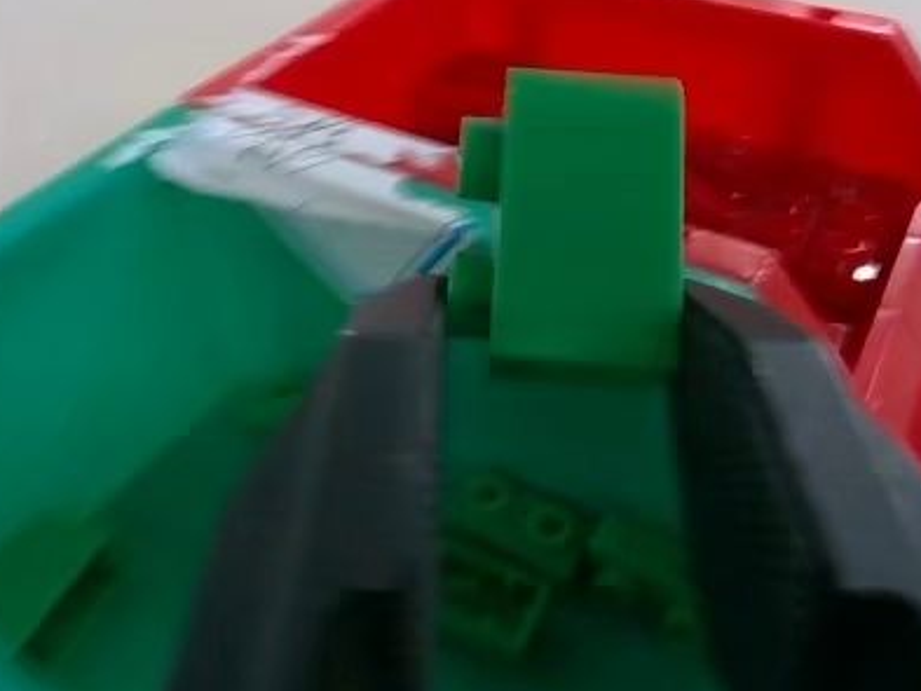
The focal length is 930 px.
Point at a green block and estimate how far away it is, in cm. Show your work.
Location: (587, 223)
Edges: (583, 365), (599, 75)
Apparent size = √((599 - 583)² + (365 - 75)²) = 290 px
Real size ≈ 3.1 cm
Depth = focal length × real size / apparent size = 930 × 3.1 / 290 = 9.9 cm
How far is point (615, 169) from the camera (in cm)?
9.5
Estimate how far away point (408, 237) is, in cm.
18.0
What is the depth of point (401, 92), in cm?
28.0
